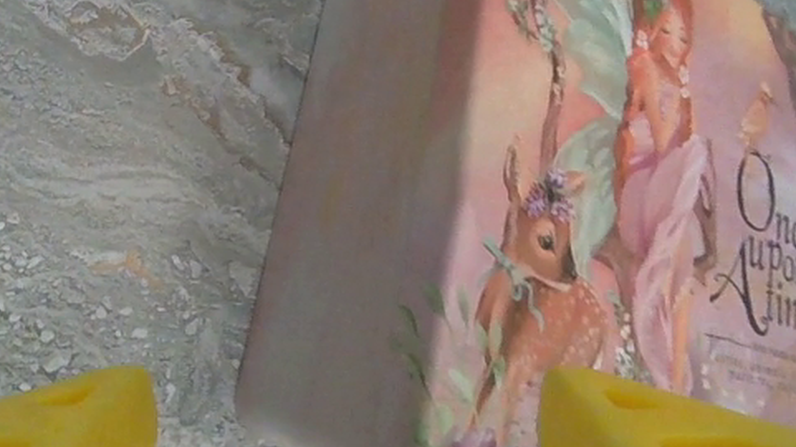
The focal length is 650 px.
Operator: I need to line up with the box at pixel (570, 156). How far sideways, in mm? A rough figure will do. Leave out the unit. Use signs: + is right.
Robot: 59
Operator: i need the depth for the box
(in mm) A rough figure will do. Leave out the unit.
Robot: 164
